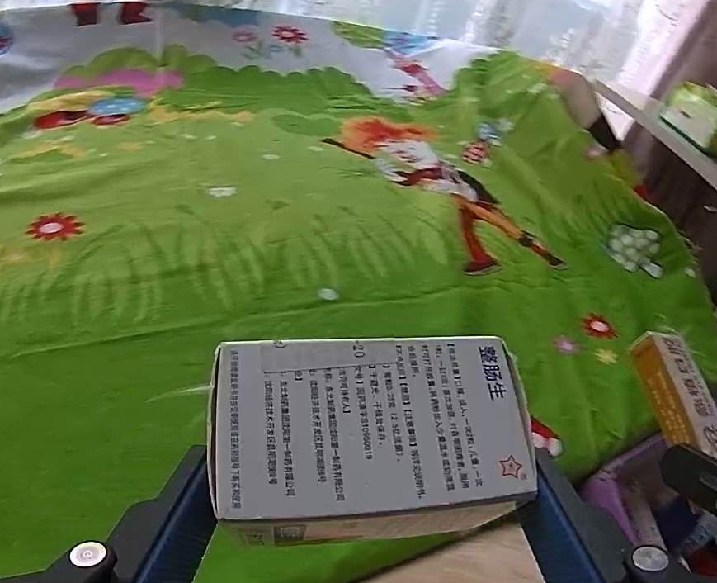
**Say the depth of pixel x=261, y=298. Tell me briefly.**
29.4 cm or so.

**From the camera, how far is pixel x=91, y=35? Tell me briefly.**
47.8 cm from the camera.

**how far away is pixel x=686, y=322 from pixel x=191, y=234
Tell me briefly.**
About 42.6 cm apart.

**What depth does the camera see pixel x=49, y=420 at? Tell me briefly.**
Somewhere near 20.0 cm.

